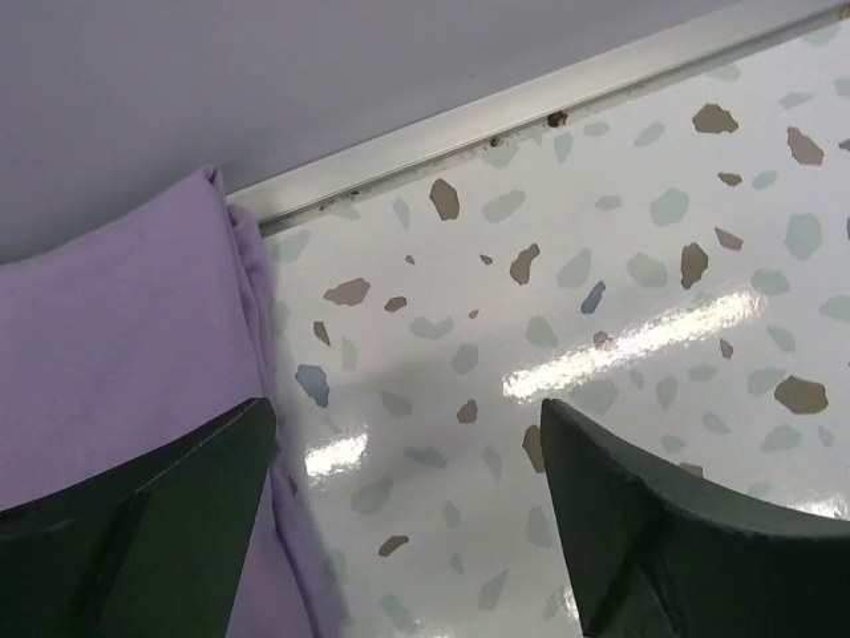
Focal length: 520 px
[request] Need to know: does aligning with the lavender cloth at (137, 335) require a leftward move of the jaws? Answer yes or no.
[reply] yes
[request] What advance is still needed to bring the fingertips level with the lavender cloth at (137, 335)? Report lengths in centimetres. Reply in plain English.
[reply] Only counting the approach direction, the lavender cloth at (137, 335) is forward of the fingertip plane by 7.5 centimetres.
